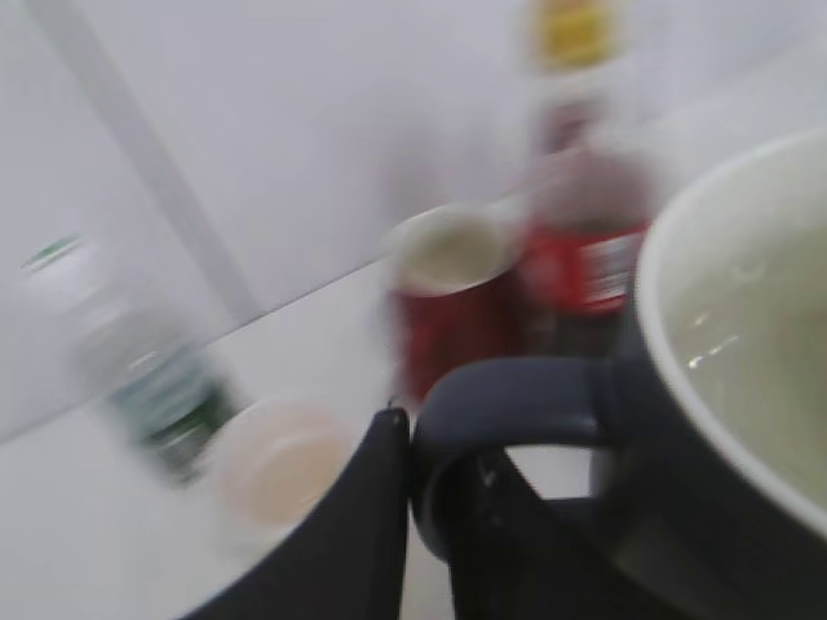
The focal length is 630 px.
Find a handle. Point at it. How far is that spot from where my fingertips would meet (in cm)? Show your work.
Where the fingertips would meet: pixel (428, 476), depth ≈ 12.0 cm
Handle: pixel (526, 401), depth ≈ 9.1 cm
Ahead = object depth − fingertip depth = 9.1 − 12.0 = -2.9 cm
Right of the fingertips ≈ 1.3 cm
Down from the fingertips ≈ -1.9 cm
Distance = √(ahead² + right² + down²) = √((-2.9)² + 1.3² + (-1.9)²) = 3.7 cm
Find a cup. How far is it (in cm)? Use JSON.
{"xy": [460, 310], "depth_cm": 34.6}
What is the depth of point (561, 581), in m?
0.067
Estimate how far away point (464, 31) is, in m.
0.431
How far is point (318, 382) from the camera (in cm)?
42.0
